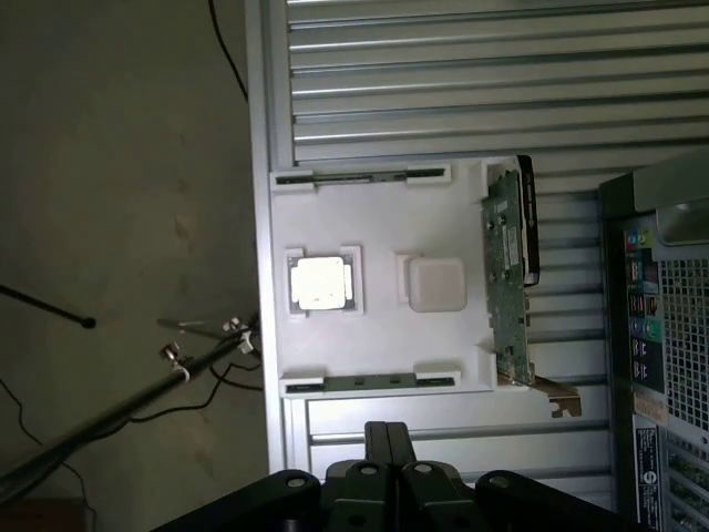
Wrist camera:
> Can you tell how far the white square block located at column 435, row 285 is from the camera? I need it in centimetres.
About 23 cm
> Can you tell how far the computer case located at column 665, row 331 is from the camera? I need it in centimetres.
About 31 cm
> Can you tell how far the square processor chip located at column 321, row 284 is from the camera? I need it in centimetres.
About 36 cm
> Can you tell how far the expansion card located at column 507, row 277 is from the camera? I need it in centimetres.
About 31 cm
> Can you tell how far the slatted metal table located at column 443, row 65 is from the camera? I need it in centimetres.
About 38 cm
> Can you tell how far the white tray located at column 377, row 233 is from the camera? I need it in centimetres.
About 37 cm
